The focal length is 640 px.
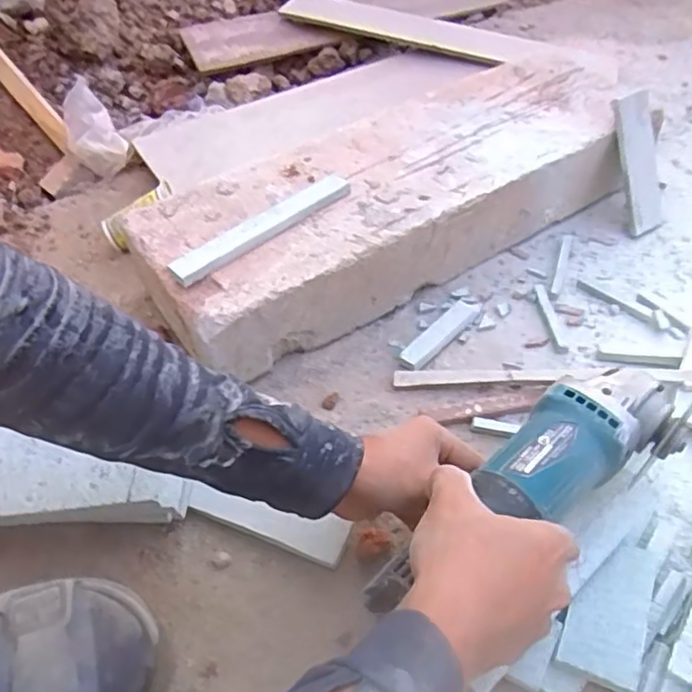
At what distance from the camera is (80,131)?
877 mm

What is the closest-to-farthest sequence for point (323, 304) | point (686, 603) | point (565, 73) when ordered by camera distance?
point (686, 603), point (323, 304), point (565, 73)

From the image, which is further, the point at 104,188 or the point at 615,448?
the point at 104,188

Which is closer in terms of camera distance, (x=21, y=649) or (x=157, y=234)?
(x=21, y=649)

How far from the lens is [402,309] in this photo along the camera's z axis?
677 millimetres

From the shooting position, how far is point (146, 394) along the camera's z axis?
1.159 ft

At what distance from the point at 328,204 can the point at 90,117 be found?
1.497ft

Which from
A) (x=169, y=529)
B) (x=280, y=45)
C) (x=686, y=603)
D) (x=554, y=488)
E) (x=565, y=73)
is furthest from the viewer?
(x=280, y=45)

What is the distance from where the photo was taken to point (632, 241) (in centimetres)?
73.6

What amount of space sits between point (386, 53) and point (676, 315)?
676 millimetres

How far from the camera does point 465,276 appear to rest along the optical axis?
70.5 centimetres

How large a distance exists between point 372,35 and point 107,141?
1.571ft

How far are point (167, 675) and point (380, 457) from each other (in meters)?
0.22

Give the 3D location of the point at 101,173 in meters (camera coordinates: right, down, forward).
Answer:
(-0.342, -0.242, 0.890)

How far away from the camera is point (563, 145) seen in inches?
27.18

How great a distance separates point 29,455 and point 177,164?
0.47m

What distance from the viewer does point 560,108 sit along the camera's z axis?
0.75 meters

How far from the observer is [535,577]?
12.84 inches

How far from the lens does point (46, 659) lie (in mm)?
408

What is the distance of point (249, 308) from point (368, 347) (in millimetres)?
146

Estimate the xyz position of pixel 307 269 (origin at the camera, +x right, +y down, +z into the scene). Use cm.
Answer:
(-3.5, -6.9, 57.4)

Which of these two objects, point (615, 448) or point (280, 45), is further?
point (280, 45)

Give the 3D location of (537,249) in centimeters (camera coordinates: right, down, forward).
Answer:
(22.2, -11.1, 73.5)
